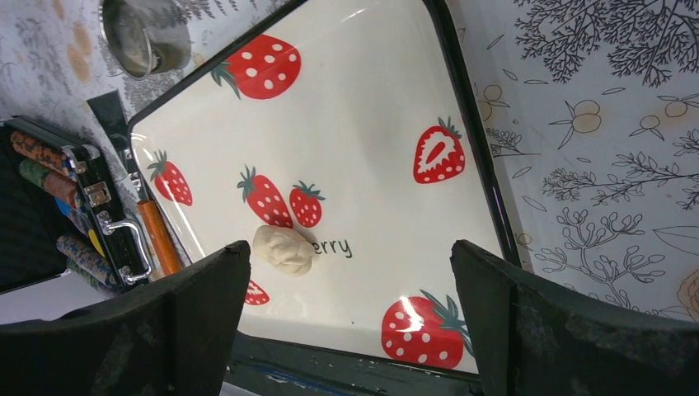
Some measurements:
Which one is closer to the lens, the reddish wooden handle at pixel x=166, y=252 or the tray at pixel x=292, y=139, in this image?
tray

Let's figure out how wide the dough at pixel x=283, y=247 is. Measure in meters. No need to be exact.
0.03

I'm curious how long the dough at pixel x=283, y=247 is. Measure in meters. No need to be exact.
0.05

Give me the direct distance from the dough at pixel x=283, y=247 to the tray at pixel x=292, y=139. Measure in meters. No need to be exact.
0.08

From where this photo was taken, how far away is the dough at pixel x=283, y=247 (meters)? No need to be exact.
0.28

